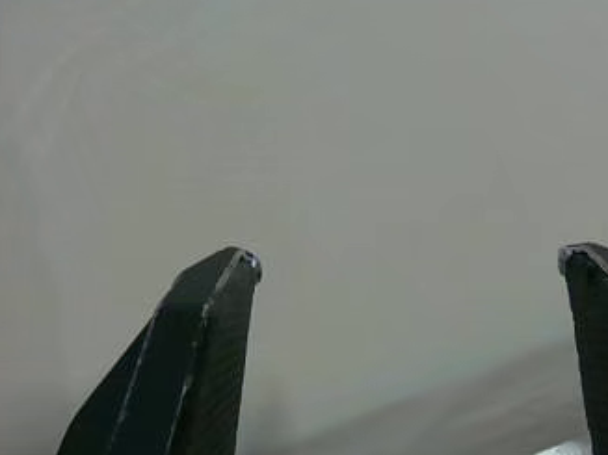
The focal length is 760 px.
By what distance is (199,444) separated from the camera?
3.21 inches

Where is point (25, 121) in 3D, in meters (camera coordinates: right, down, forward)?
(-0.134, -0.052, 0.367)

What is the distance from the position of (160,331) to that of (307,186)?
0.242 meters

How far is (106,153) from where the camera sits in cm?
35.1

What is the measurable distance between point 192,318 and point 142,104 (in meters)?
0.287

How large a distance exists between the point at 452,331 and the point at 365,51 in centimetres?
13.6

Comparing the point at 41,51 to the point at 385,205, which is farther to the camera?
the point at 41,51

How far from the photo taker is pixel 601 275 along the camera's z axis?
0.320 feet

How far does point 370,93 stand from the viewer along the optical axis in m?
0.337

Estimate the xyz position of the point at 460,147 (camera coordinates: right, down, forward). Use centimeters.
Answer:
(6.7, -3.5, 31.9)

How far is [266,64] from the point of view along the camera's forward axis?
0.353 meters

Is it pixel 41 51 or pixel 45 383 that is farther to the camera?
pixel 41 51

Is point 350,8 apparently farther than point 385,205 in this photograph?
Yes

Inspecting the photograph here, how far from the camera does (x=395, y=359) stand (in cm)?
30.2

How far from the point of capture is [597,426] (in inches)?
3.85

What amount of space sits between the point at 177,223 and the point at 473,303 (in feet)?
0.432

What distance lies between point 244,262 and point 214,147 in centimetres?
23.9

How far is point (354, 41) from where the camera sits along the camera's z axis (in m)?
0.349

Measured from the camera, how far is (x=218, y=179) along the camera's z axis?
0.336 metres

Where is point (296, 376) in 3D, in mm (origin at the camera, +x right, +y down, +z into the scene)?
(-3, 60, 309)

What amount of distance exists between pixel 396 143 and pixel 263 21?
96 millimetres
